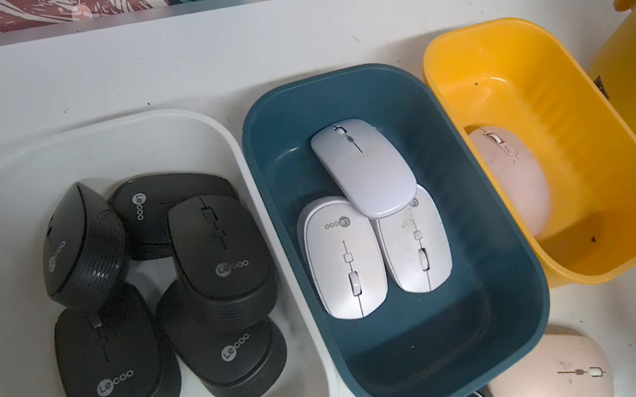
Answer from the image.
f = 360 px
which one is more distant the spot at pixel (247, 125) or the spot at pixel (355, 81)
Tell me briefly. The spot at pixel (355, 81) is more distant.
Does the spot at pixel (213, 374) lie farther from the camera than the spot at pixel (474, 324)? no
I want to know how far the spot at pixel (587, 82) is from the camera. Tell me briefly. It's roughly 336 millimetres from the lens.
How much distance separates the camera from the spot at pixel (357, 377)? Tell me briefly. The camera is 257 millimetres from the spot at pixel (357, 377).
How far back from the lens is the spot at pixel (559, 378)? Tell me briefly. Close to 249 millimetres.
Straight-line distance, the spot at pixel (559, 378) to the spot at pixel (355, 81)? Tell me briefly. Best guess: 280 millimetres.
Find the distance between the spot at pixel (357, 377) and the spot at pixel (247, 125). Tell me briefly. Straight line: 192 millimetres.
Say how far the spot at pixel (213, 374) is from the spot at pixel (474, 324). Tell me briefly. My estimate is 206 millimetres.
